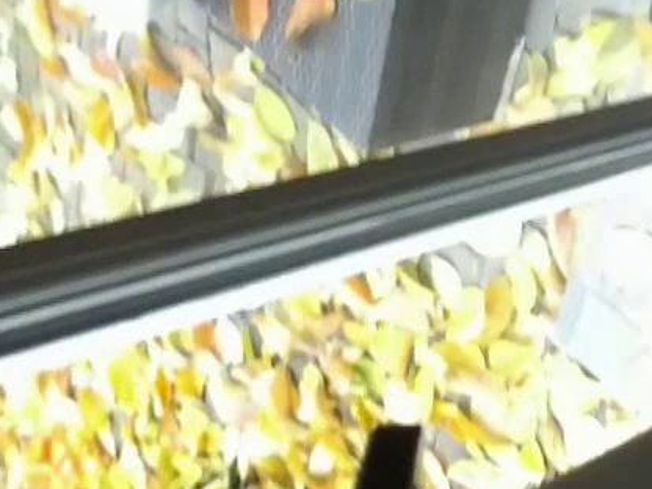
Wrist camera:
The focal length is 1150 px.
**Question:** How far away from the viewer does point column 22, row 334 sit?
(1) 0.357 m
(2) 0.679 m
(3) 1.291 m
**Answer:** 1

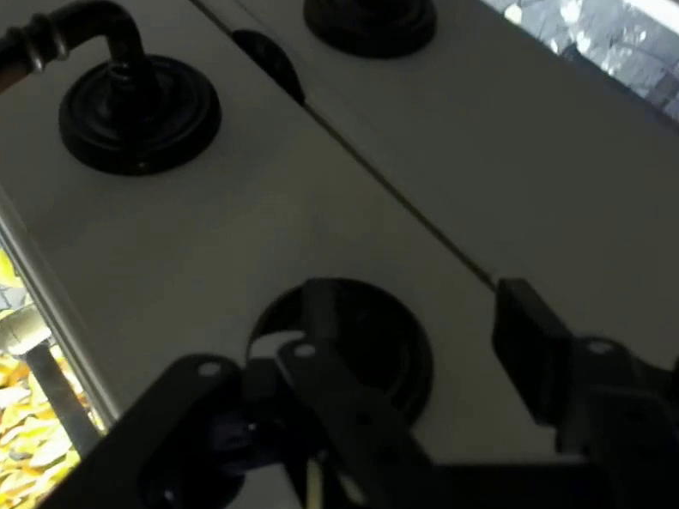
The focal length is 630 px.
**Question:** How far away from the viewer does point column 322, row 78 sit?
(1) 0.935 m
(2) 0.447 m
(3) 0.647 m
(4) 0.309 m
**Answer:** 4

